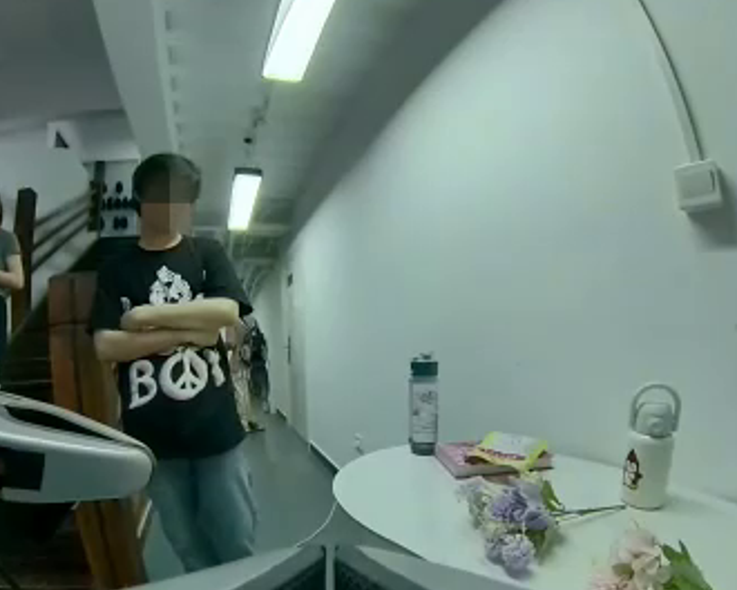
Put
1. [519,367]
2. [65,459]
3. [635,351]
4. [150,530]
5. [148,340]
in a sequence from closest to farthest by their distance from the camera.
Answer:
1. [65,459]
2. [635,351]
3. [148,340]
4. [519,367]
5. [150,530]

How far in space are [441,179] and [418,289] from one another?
44.7 cm

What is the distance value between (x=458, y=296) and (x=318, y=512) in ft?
5.20

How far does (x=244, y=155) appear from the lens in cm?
267.8

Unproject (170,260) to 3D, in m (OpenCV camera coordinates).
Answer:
(-0.532, -0.116, 0.852)

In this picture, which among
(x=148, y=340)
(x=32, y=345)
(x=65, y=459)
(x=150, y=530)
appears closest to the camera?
(x=65, y=459)

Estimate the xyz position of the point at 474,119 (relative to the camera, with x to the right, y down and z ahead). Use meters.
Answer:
(0.362, -0.610, 1.145)

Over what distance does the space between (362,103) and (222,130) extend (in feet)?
3.42

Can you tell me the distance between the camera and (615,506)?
1.435 ft

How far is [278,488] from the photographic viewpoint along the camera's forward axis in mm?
2169

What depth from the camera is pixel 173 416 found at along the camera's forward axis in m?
0.75

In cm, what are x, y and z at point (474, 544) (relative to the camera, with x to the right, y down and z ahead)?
(16.0, 33.7, 38.1)

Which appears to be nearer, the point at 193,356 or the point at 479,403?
the point at 193,356

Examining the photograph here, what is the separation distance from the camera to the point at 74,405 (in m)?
0.73

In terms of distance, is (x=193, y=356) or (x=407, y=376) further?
(x=407, y=376)

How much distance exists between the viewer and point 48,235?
9.100ft

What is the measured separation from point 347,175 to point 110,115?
3754 mm

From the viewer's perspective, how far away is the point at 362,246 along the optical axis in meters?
2.01

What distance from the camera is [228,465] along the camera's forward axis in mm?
827

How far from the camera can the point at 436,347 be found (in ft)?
4.33

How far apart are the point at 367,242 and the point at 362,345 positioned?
593mm

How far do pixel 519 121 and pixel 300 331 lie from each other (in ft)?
9.12

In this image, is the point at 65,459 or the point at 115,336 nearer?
the point at 65,459
